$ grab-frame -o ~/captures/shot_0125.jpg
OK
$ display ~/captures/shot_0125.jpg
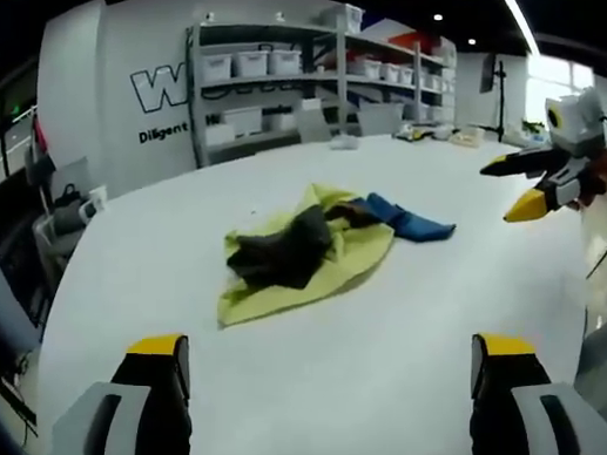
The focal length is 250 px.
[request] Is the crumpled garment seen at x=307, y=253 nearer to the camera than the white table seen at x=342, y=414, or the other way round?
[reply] white table
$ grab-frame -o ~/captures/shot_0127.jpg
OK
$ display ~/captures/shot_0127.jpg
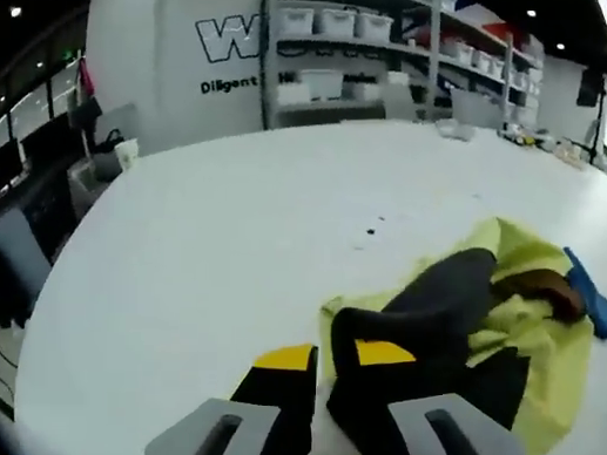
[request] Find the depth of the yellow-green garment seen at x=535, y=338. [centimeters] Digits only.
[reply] 11.7
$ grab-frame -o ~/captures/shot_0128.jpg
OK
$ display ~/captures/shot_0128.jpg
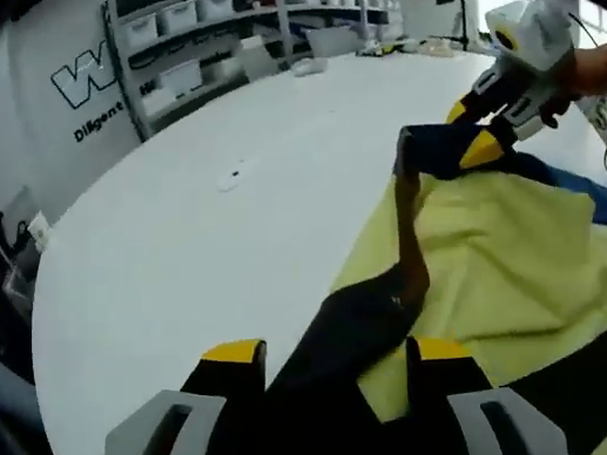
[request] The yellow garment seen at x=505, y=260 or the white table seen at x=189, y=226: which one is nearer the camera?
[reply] yellow garment
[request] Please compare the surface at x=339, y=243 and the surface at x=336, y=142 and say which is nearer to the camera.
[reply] surface at x=339, y=243
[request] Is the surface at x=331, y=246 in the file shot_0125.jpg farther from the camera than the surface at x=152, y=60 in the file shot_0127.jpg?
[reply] No.
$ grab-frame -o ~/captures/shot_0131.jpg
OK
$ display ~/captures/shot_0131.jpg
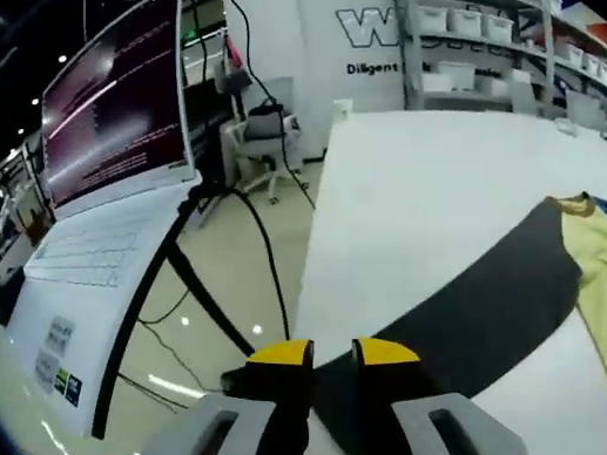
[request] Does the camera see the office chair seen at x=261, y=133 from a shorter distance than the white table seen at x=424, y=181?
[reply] No.
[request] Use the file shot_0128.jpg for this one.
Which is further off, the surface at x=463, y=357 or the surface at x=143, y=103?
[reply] surface at x=143, y=103
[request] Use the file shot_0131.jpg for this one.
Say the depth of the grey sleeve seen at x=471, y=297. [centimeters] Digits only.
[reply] 20.4
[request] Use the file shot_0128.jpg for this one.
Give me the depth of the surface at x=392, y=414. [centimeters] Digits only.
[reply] 9.9
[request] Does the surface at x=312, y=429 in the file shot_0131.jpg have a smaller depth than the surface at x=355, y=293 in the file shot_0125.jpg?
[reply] Yes.
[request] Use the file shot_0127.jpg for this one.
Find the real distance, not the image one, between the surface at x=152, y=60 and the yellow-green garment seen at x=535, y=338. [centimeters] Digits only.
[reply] 245.2
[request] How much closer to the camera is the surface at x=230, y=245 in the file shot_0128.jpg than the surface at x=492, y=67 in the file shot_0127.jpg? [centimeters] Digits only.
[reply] 169.0
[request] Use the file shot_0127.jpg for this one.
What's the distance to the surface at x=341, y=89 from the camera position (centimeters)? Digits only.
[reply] 196.4
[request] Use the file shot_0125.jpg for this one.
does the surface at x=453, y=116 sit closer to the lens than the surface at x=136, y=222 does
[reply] No.
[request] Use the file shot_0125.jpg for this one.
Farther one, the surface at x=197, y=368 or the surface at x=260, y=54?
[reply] surface at x=260, y=54
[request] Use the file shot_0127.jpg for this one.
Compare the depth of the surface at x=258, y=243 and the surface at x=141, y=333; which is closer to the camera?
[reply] surface at x=141, y=333
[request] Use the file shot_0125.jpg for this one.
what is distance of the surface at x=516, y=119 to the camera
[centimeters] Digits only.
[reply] 334.9
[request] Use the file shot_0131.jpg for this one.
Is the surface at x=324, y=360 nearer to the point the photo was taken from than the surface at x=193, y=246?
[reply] Yes.
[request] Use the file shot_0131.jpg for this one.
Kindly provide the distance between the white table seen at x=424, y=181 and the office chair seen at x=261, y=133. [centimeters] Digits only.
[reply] 175.0
